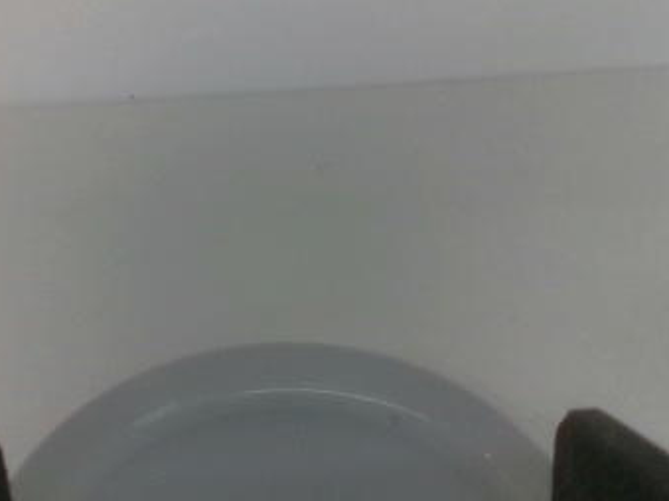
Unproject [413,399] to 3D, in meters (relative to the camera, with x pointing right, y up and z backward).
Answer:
(0.030, -0.057, -0.343)

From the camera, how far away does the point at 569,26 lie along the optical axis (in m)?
0.623

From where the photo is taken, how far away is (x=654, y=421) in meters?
0.340

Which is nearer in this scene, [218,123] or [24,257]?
[24,257]

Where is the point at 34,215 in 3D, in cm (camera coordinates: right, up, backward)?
(-16.3, 1.9, -47.7)

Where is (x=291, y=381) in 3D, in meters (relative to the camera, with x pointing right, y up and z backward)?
(-0.017, -0.051, -0.348)

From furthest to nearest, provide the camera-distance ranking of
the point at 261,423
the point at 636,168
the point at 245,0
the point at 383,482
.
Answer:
1. the point at 245,0
2. the point at 636,168
3. the point at 261,423
4. the point at 383,482

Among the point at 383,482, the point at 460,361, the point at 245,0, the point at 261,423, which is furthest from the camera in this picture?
the point at 245,0

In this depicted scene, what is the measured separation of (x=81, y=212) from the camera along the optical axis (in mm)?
481

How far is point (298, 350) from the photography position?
35.4cm

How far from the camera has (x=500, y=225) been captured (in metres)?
0.468

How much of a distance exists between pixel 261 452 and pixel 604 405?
0.432 ft

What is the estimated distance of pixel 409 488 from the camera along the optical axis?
0.311 metres

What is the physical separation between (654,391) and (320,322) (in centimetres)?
13.7

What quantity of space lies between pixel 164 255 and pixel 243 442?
0.143 meters

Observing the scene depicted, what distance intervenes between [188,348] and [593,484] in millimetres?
286

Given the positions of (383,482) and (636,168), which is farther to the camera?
(636,168)

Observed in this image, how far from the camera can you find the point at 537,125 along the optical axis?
0.577 metres

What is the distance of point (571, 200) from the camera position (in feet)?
1.611

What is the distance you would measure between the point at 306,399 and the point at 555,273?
5.87 inches

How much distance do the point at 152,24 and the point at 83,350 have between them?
0.284m

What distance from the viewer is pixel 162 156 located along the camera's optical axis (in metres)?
0.541

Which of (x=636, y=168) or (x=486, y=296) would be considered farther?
(x=636, y=168)
